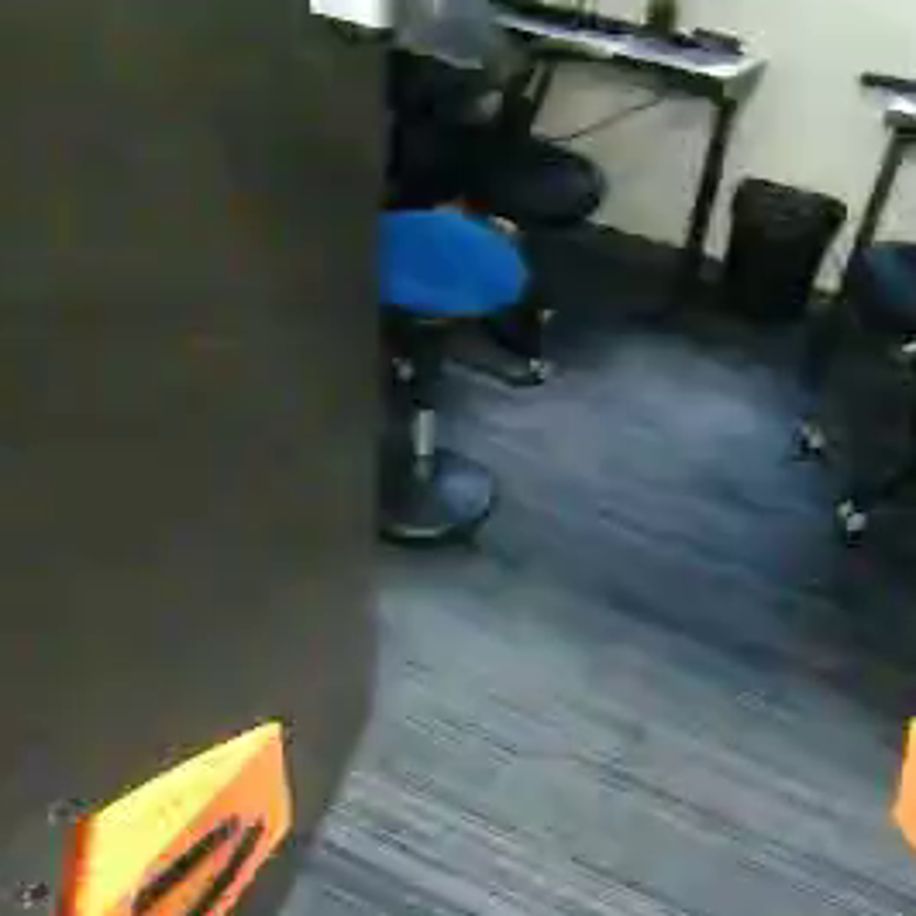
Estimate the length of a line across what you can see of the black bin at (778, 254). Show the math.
Physical span ≈ 29.5 cm
Endpoints: (731, 242), (818, 265)
Apparent span = √((818 - 731)² + (265 - 242)²) = 90 px
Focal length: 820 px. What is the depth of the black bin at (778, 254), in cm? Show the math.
Depth = focal length · physical span / apparent span = 820 · 29.5 / 90 = 268.8 cm
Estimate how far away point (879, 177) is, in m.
2.58
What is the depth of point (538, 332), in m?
2.46
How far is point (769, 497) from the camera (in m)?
1.99
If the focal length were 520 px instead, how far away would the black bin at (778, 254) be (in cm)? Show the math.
Depth = focal length · physical span / apparent span = 520 · 29.5 / 90 = 170.4 cm
